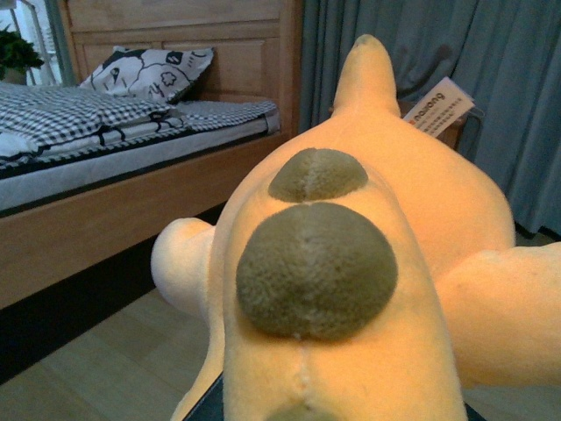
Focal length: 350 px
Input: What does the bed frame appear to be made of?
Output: The bed frame appears to be made of wood.
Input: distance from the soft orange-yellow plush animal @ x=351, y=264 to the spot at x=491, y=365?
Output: 0.068 m
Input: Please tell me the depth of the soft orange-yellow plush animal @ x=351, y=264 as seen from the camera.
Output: 0.055 m
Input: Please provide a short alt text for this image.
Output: A soft plush toy is seen up close in a bedroom, with a bed and curtains in the background.
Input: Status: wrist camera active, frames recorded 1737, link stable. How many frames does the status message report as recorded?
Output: The status message reports 1737 recorded frames.
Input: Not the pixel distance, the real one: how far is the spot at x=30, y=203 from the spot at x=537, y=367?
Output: 0.834 m
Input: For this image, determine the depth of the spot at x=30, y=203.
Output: 0.694 m
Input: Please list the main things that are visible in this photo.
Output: Plush toy, bed, pillow, bedding, curtains, floor, paper tag
